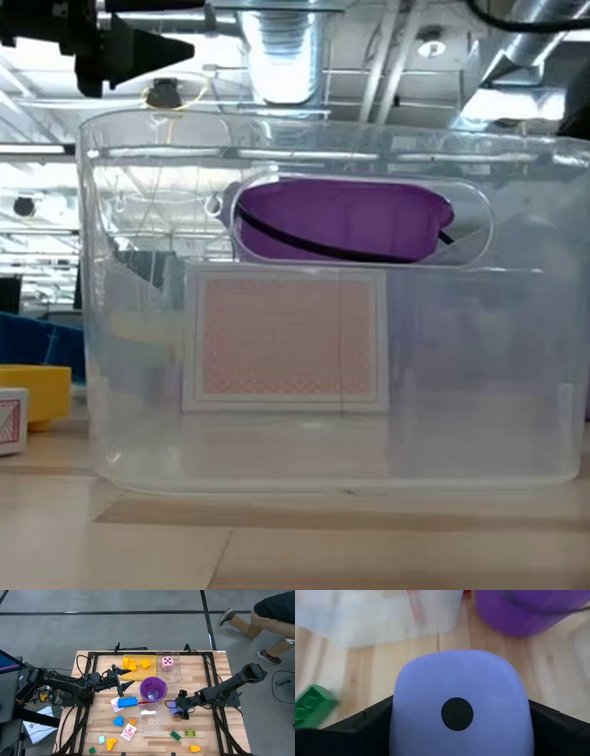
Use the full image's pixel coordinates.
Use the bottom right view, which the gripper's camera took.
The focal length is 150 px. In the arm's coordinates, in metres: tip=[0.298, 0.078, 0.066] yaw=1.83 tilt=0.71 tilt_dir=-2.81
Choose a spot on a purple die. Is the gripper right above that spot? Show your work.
Purple die: pixel (461, 706)
Spot straight below the gripper: (457, 699)
Error right in the image ≈ 0.001 m
Error up in the image ≈ -0.009 m
Image right, in the arm's axes = (cos(yaw), sin(yaw)) = (cos(1.83), sin(1.83)) = (-0.256, 0.967)
Image up, in the arm's axes = (-sin(yaw), cos(yaw)) = (-0.967, -0.256)
Move = error right · image right + error up · image up = 0.001 · (-0.256, 0.967) + (-0.009) · (-0.967, -0.256) = (0.008, 0.003) m
Goal = tip + move = (0.298, 0.078) + (0.008, 0.003) = (0.306, 0.081) m
Distance to move = √(0.008² + 0.003²) = 0.009 m
Lined up (within 0.02 m)? 0.009 < 0.02, so yes
